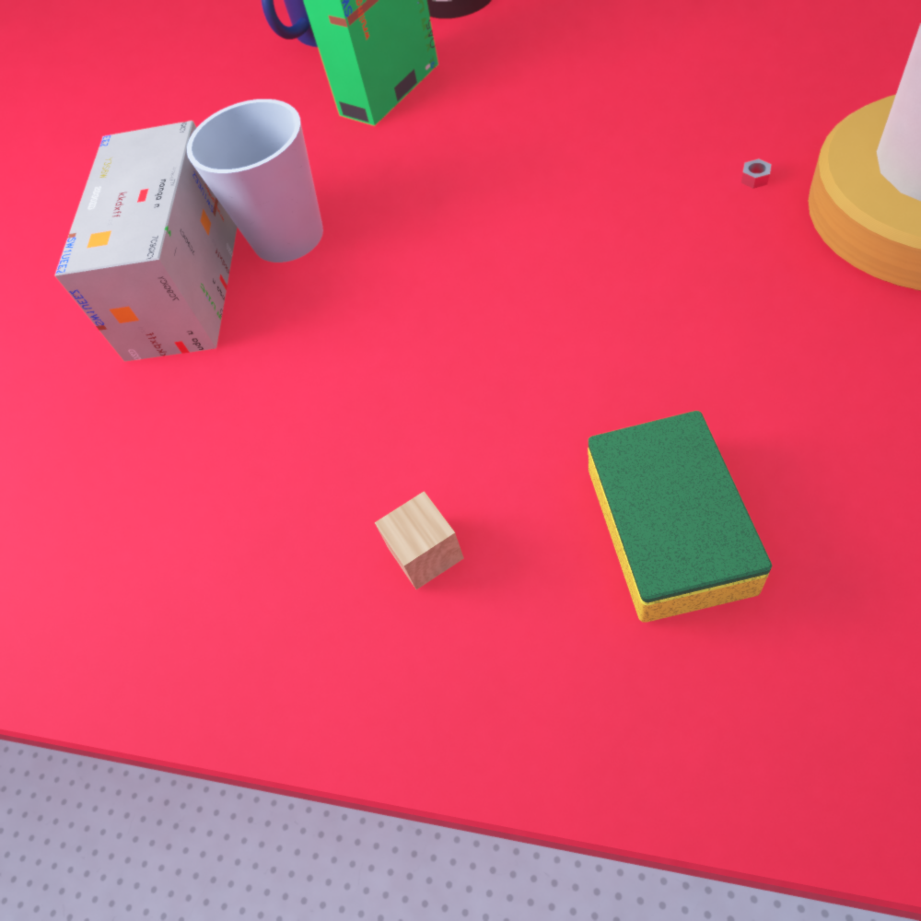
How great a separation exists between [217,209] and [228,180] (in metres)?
0.07

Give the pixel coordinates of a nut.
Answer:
(755, 173)

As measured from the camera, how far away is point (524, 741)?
327 mm

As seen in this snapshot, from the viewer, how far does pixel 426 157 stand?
55.6 centimetres

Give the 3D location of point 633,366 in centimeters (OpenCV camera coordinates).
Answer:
(9.6, -5.3, 42.6)

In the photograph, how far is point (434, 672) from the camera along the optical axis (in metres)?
0.35

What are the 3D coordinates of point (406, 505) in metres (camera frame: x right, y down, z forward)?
(-0.026, 0.021, 0.367)

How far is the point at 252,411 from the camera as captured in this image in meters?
0.45

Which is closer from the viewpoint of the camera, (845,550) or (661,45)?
(845,550)

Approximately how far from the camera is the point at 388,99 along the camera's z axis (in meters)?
0.58

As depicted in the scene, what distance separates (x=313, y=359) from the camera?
466mm

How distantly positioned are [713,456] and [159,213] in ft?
1.10

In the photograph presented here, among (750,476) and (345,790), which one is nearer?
(345,790)

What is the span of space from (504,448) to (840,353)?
0.19 metres

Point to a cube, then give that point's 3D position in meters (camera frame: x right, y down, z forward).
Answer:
[420,540], at (-0.019, 0.037, 0.355)

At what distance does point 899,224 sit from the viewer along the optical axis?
15.94 inches

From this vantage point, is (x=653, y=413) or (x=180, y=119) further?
(x=180, y=119)

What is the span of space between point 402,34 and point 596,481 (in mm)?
398

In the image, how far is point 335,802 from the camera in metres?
0.34
